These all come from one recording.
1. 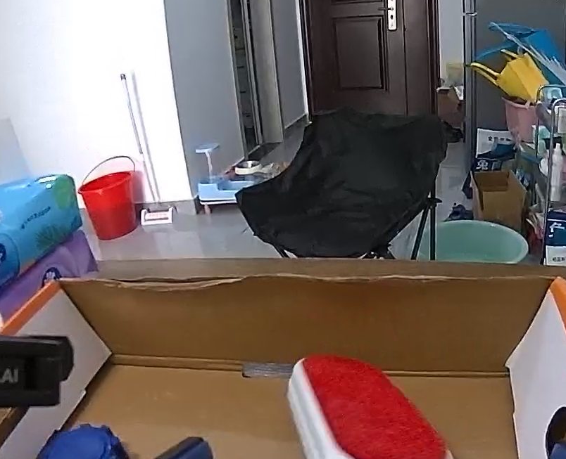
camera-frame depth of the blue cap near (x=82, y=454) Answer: About 0.26 m
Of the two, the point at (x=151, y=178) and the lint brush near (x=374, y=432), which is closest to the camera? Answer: The lint brush near (x=374, y=432)
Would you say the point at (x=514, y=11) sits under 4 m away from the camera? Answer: Yes
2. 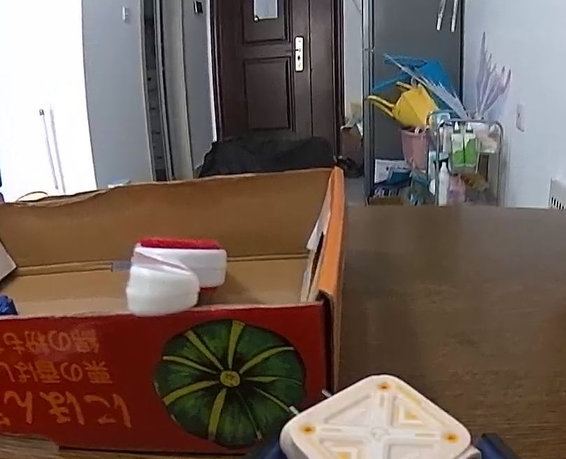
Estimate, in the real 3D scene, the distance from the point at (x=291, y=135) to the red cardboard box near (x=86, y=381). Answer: About 4.73 m
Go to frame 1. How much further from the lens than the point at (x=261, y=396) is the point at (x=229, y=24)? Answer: About 2.95 m
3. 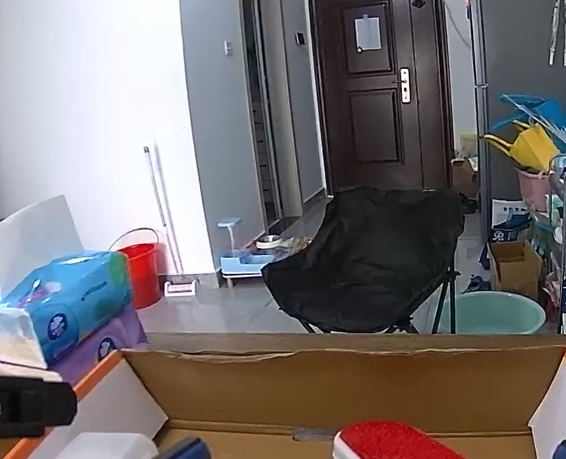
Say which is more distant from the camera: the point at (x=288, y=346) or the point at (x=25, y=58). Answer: The point at (x=25, y=58)
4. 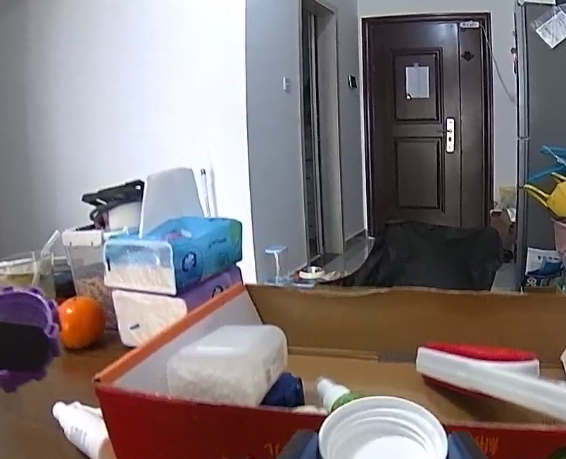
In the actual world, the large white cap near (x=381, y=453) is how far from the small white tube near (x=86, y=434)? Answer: About 0.26 m
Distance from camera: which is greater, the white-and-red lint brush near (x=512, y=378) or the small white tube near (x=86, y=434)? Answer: The small white tube
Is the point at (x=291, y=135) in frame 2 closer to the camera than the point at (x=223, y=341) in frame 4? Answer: No
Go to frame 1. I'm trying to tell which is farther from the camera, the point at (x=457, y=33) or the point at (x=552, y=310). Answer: The point at (x=457, y=33)
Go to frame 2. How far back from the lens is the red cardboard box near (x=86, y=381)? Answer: About 0.20 m
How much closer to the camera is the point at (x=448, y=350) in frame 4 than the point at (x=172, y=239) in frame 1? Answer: 2.31 m
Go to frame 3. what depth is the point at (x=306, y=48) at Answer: About 4.57 m
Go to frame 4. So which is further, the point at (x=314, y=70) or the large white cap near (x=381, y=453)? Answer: The point at (x=314, y=70)
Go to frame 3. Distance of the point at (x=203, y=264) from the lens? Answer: About 2.95 m
